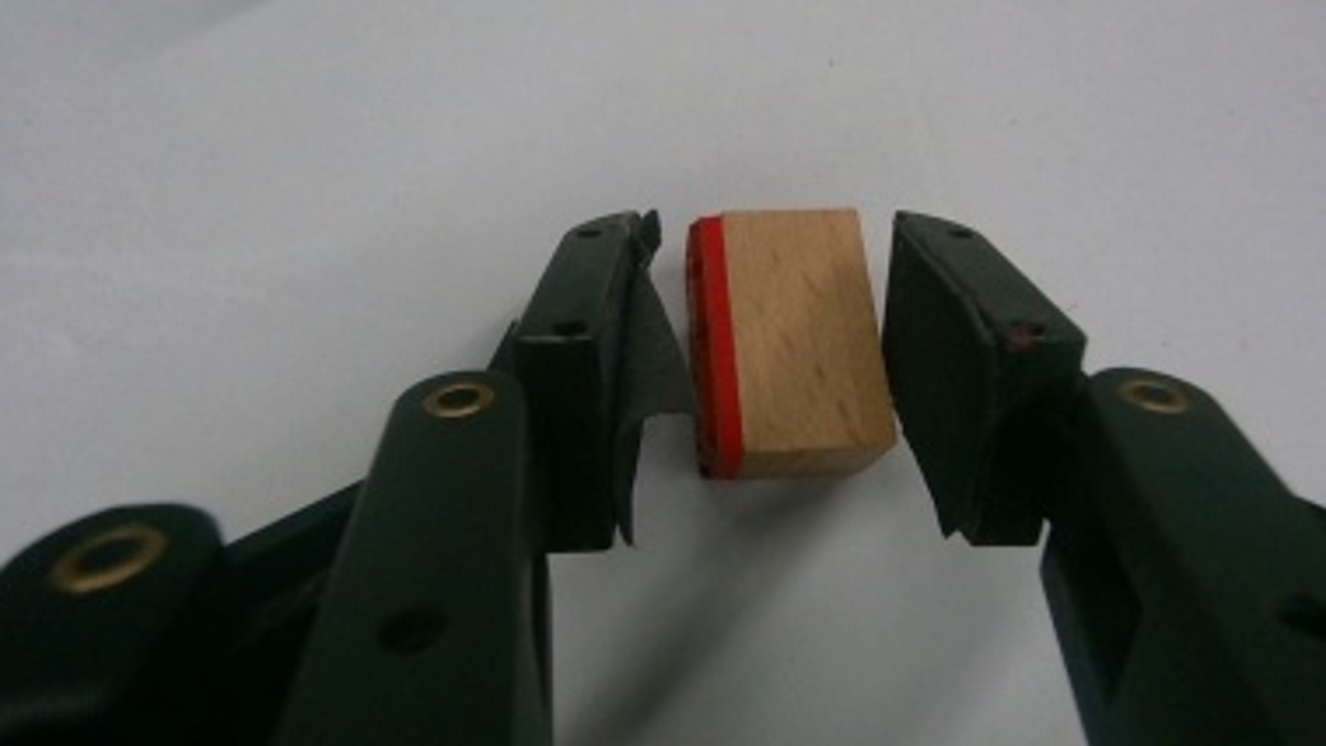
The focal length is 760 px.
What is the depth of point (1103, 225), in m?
0.135
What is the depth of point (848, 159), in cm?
13.4
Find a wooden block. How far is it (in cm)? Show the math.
Location: (785, 351)
Opposite edges: (693, 350), (874, 337)
Size in the image = √((874 - 693)² + (350 - 337)²) = 181 px
Physical size ≈ 2.3 cm
Distance from the camera = focal length · physical size / size in the image = 760 · 2.3 / 181 = 9.7 cm
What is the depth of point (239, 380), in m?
0.106
